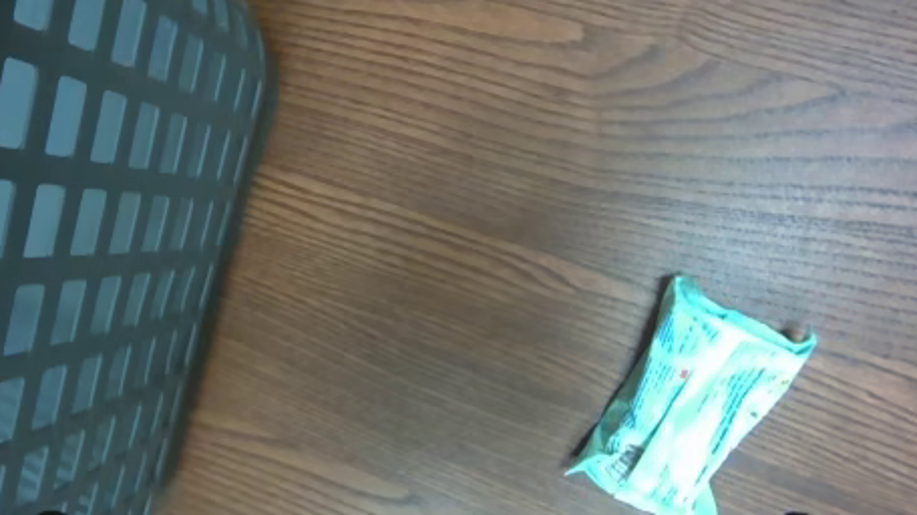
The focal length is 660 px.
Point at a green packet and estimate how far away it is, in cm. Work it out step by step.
Location: (718, 367)
Edges: (642, 507), (743, 317)
Size in pixels = √((743 - 642)² + (507 - 317)²) = 215 px
Actual size ≈ 11.5 cm
Depth = focal length × actual size / size in pixels = 660 × 11.5 / 215 = 35.3 cm
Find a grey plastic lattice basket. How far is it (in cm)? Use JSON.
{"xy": [35, 157], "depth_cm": 20.9}
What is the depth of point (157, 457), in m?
0.404
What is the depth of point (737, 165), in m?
0.341
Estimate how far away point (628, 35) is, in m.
0.347
